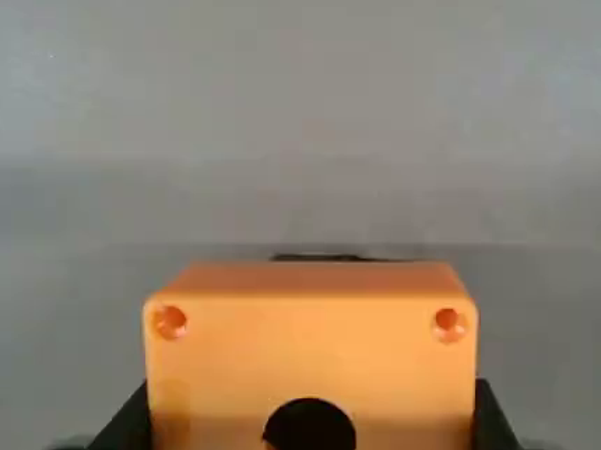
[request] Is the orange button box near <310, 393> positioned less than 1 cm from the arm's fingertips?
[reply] No.
